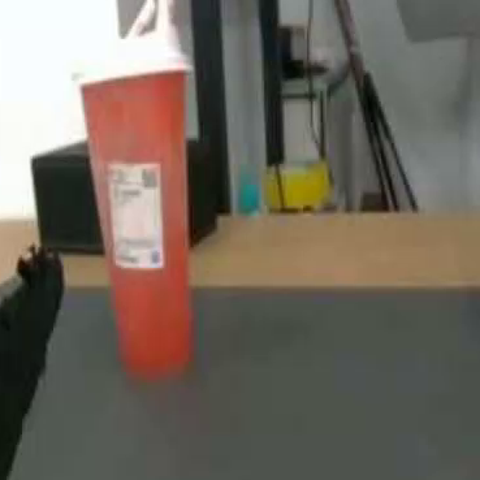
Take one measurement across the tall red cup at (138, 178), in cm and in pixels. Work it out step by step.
True size ≈ 6.7 cm
Opposite edges: (93, 179), (184, 178)
Size in the image = sqrt((184 - 93)^2 + (179 - 178)^2) = 91 px
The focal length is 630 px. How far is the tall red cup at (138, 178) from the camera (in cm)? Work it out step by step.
Distance from the camera = focal length * true size / size in the image = 630 * 6.7 / 91 = 46.4 cm
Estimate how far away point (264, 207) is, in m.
1.18
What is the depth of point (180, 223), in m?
0.48
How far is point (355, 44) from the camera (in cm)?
291.5
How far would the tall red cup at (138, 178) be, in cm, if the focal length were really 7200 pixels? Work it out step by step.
Distance from the camera = focal length * true size / size in the image = 7200 * 6.7 / 91 = 530.1 cm
